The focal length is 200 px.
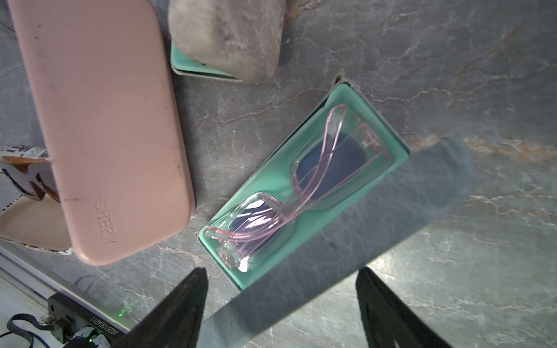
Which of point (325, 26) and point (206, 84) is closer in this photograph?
point (325, 26)

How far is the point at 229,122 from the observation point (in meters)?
0.158

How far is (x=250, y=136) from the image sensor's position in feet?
0.507

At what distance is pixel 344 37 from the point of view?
0.126m

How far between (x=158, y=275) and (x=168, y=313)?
0.184 meters

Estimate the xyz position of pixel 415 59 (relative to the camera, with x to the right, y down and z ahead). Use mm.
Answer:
(83, -62, 118)

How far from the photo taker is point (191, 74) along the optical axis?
0.139 metres

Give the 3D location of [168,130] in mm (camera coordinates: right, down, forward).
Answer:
(-73, -24, 128)

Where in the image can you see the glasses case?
[265,184]

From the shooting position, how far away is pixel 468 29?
0.357ft

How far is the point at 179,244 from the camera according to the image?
0.195m

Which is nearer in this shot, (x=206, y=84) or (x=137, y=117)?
(x=137, y=117)

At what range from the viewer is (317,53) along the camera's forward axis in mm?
132

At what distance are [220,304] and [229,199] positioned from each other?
10.5cm

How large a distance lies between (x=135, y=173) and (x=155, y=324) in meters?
0.082

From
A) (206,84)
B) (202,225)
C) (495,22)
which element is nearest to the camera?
(495,22)

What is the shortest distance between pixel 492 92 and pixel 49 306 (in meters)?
0.527

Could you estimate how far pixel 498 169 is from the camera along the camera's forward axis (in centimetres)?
11.5
